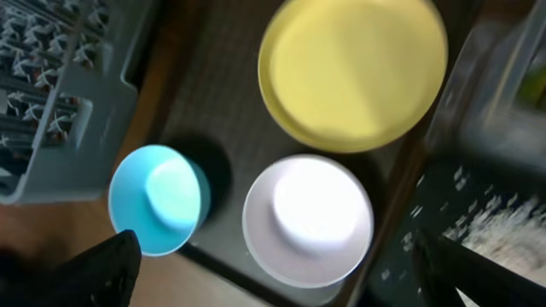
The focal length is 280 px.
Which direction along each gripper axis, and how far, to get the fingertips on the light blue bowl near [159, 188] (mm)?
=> left by 141 mm, down by 115 mm, forward by 227 mm
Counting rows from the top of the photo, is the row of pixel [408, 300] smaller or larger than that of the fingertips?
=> larger
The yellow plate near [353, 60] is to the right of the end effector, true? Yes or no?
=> yes
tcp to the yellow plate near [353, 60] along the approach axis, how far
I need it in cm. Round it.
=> 24 cm
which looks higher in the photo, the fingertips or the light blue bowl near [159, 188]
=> the light blue bowl near [159, 188]
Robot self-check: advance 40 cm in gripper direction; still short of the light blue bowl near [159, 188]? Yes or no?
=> no
